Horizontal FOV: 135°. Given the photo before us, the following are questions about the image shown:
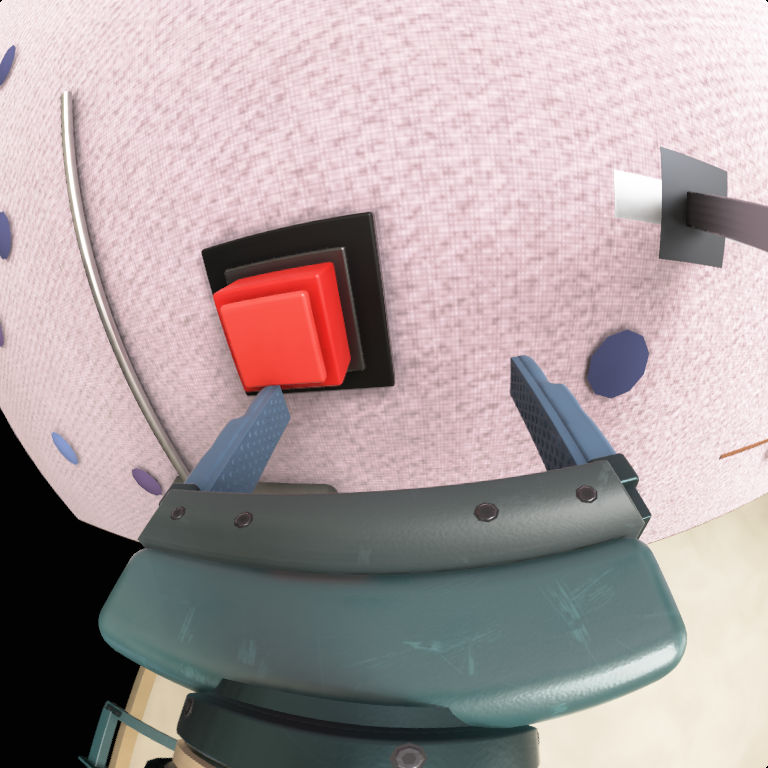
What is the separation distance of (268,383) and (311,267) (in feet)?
0.196

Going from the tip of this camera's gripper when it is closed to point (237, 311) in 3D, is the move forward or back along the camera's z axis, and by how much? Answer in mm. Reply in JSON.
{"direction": "back", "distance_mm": 19}

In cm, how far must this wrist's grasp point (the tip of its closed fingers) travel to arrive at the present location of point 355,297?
5.3

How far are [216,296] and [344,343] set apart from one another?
0.228 feet

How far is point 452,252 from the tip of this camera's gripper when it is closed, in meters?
0.078

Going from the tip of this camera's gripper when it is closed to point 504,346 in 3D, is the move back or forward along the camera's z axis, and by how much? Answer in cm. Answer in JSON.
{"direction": "forward", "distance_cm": 3.1}

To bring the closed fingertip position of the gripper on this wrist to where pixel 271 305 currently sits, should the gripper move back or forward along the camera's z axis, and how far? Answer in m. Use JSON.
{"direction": "back", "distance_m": 0.021}

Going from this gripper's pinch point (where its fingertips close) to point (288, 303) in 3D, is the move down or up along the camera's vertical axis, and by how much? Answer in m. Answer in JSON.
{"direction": "up", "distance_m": 0.037}

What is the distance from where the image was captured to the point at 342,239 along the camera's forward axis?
15.0 centimetres

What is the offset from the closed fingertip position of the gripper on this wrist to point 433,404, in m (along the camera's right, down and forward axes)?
(0.027, 0.011, 0.056)

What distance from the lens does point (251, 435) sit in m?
0.122

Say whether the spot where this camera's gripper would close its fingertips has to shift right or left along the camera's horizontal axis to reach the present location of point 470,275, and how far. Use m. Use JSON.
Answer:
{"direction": "right", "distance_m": 0.042}

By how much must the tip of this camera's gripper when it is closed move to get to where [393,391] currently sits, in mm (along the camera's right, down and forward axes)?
(1, 2, 53)

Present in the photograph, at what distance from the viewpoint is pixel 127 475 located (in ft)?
0.978

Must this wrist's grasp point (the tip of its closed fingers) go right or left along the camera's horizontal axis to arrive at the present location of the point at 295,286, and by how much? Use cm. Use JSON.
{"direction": "left", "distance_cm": 4.3}

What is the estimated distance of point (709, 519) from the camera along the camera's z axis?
0.288 m

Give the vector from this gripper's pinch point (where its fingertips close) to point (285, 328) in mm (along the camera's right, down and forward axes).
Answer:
(-48, -27, -15)

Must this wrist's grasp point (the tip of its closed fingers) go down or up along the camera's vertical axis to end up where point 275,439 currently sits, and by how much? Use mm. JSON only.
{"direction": "down", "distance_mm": 23}

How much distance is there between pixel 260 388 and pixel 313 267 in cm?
6.8

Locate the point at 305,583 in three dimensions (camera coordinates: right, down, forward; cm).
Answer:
(-1.3, 3.4, 4.7)
